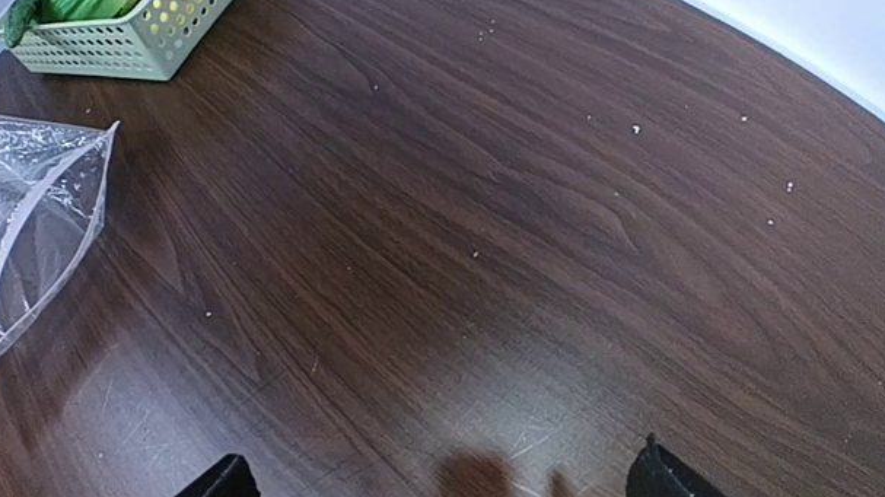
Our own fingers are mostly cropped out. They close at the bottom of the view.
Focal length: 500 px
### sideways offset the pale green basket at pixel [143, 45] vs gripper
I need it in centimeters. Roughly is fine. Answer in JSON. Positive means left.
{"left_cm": 24}

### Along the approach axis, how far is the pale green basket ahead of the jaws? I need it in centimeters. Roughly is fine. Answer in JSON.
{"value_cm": 31}

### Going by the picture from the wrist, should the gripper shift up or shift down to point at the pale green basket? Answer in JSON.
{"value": "up"}

